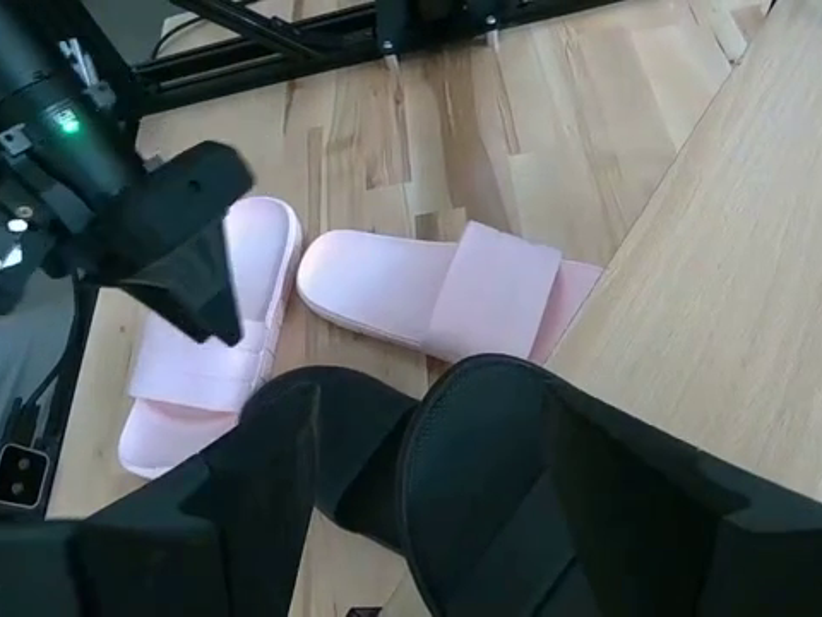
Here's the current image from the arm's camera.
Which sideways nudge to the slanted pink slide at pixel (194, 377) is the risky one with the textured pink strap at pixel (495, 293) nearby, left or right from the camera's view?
right
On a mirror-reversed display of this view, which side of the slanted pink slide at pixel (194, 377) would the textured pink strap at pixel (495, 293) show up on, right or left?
left
